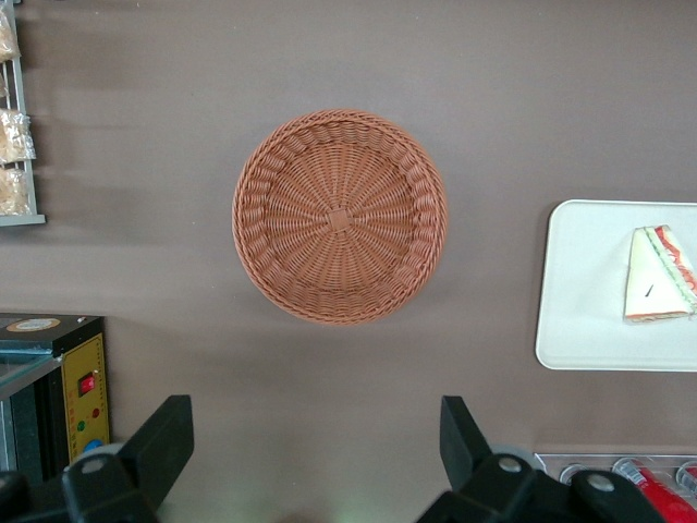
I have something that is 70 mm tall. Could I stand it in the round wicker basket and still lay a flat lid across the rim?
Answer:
No.
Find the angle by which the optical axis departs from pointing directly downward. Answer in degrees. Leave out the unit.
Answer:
9
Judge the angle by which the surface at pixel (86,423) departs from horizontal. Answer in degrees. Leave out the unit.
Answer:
88
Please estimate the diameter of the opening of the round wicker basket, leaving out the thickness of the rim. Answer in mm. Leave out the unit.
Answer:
275
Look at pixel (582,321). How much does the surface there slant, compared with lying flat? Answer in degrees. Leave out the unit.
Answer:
0
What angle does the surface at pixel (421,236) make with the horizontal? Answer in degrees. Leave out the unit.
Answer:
51
